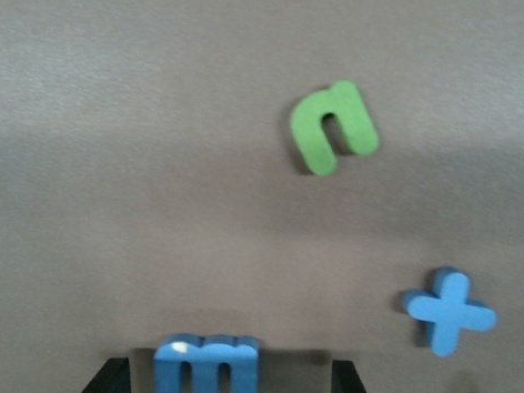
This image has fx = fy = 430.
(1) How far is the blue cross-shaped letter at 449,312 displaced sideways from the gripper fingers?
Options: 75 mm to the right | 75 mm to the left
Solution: 75 mm to the right
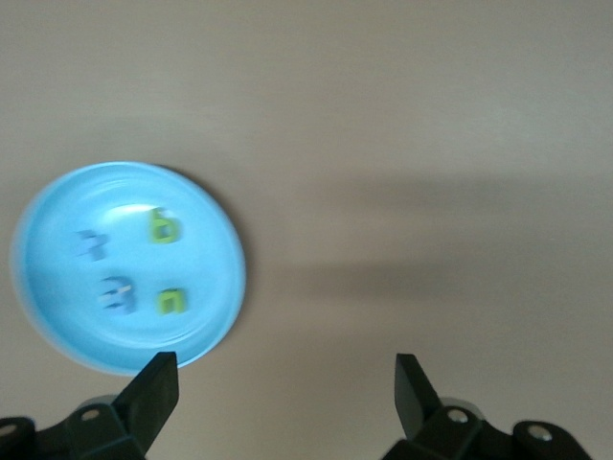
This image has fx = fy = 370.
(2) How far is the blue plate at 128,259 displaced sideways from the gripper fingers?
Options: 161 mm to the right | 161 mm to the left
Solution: 161 mm to the left
